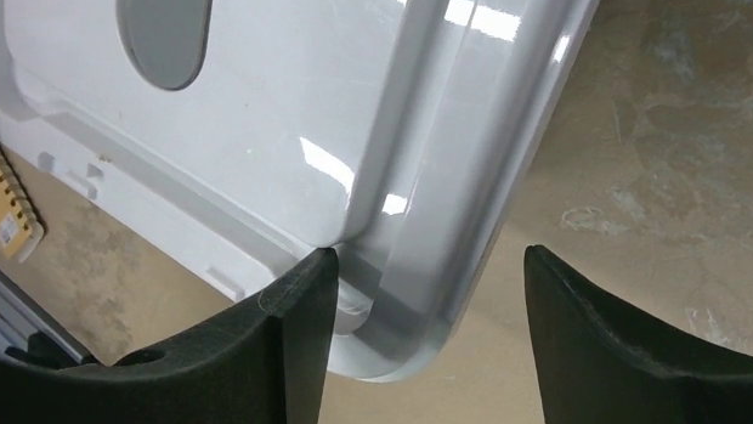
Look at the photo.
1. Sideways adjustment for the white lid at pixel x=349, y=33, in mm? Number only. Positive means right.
-18
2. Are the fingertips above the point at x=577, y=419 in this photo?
yes
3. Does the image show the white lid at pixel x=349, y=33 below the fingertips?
no
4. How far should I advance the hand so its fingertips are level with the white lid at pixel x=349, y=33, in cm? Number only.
2.2
